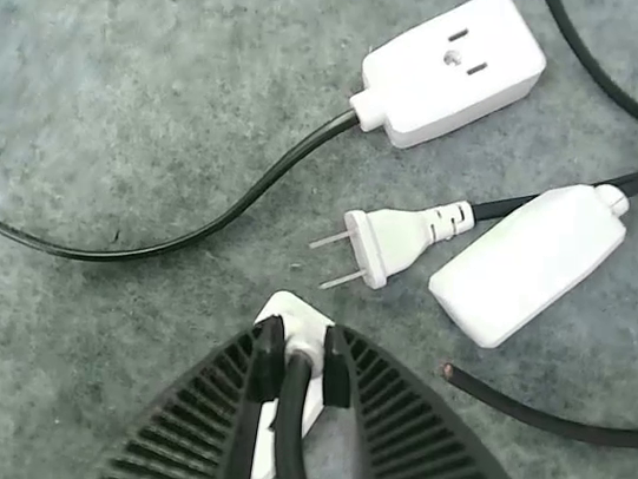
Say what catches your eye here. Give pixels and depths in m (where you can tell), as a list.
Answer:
- loose two-prong plug [390, 241]: 0.158 m
- white outlet socket [296, 308]

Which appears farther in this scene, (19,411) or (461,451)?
(19,411)

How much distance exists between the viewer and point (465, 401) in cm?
16.0

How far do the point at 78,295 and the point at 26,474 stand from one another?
2.25 inches

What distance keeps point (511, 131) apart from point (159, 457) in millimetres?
143

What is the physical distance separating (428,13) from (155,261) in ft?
0.41

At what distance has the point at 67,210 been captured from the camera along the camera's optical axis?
0.594 feet

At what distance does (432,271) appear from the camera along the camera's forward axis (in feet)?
0.55

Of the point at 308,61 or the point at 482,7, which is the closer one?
the point at 482,7

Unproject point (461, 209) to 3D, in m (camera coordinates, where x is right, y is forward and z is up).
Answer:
(0.045, 0.165, 0.009)

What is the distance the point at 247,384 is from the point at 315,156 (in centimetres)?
9.3

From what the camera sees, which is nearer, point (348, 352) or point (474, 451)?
point (474, 451)

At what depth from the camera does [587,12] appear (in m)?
0.18

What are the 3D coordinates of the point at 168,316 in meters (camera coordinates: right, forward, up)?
(-0.048, 0.172, -0.025)

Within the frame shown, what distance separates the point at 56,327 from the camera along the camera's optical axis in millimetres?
174

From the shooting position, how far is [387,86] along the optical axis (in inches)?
6.28

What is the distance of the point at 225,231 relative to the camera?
0.17m

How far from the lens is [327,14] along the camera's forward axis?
0.608ft
